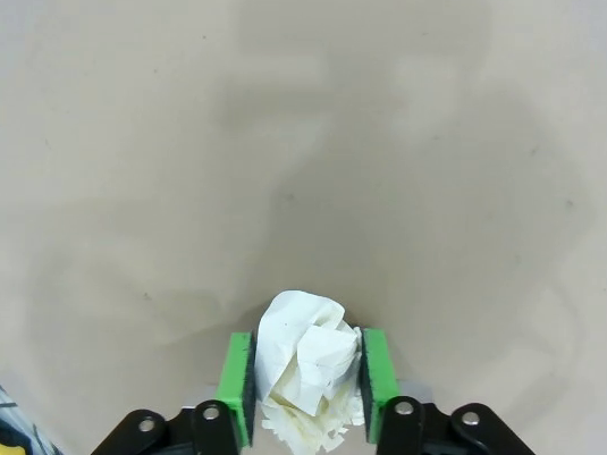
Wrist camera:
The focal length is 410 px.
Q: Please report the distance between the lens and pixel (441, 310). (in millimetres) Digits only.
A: 146
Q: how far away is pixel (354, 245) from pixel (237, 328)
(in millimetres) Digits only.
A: 58
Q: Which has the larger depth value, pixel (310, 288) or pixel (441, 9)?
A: pixel (310, 288)
